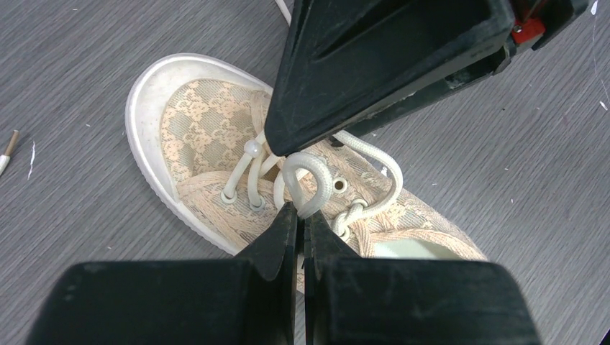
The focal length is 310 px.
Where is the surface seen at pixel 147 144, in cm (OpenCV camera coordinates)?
(-8.4, -1.5, 16.6)

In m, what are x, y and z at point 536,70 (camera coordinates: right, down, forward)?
(0.182, -0.081, 0.243)

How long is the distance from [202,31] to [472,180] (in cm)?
22.7

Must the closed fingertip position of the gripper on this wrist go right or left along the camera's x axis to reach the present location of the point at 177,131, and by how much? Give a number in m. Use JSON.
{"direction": "left", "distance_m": 0.066}

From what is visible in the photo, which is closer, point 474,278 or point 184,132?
point 474,278

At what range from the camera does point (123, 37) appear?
224 mm

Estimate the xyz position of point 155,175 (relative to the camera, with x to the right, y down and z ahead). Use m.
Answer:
(-0.081, 0.001, 0.168)

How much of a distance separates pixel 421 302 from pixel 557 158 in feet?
0.888

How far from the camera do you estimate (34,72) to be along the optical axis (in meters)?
0.217

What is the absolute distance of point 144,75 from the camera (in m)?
0.171

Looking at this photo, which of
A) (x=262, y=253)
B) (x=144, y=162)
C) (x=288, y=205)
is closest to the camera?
(x=262, y=253)

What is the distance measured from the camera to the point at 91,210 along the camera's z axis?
20.6cm

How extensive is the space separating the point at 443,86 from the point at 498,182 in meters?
0.132

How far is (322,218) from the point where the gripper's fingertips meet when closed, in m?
0.029

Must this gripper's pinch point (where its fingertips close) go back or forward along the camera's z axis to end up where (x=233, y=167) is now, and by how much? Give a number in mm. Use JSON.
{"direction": "forward", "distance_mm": 33}

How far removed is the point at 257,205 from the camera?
0.161 metres

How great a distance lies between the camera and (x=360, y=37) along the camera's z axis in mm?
91

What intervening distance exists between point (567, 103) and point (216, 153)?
267 millimetres

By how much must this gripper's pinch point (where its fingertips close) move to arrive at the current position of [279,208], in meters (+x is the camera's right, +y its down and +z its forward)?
(-0.010, -0.001, 0.007)

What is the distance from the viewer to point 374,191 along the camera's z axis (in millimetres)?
155

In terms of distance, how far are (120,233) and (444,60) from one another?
0.214m

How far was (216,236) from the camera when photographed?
0.167 meters

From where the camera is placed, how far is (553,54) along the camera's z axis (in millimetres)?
245

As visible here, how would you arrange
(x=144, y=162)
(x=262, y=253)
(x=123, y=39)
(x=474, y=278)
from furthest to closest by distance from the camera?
1. (x=123, y=39)
2. (x=144, y=162)
3. (x=262, y=253)
4. (x=474, y=278)

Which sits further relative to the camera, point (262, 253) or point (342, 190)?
point (342, 190)

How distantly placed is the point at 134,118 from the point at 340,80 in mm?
126

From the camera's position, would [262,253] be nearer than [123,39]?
Yes
